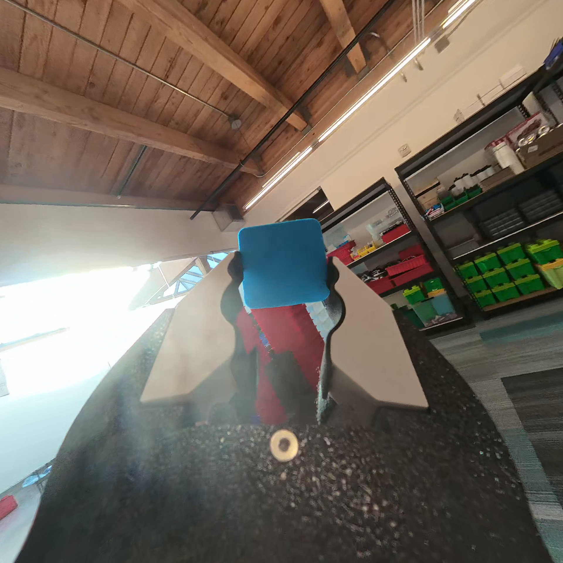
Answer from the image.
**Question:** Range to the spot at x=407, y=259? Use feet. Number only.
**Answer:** 8.6

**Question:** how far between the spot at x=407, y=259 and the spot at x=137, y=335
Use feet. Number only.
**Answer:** 10.1

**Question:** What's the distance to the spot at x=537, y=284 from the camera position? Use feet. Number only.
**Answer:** 7.3

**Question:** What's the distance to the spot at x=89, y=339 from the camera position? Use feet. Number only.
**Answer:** 7.6

